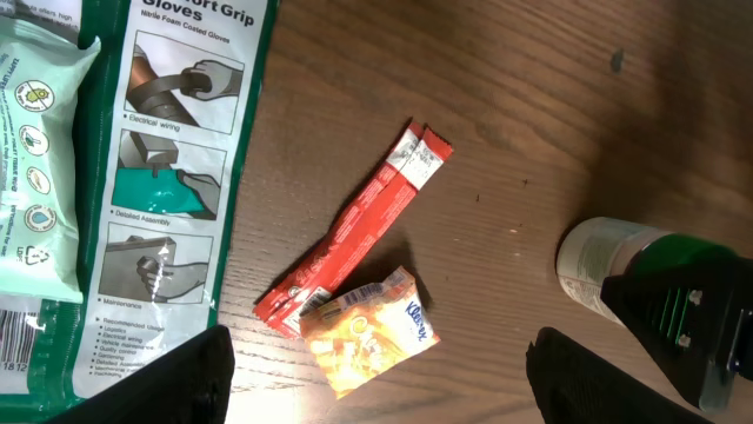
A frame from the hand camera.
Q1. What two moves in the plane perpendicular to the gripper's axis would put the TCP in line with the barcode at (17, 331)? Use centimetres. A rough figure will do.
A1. Left: 18 cm / down: 7 cm

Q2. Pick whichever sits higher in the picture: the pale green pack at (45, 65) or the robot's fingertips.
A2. The pale green pack at (45, 65)

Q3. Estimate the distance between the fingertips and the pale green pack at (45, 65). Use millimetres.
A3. 179 mm

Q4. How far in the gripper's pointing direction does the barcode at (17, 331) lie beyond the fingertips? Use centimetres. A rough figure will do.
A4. 7 cm

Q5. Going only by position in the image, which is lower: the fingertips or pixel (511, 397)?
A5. Pixel (511, 397)

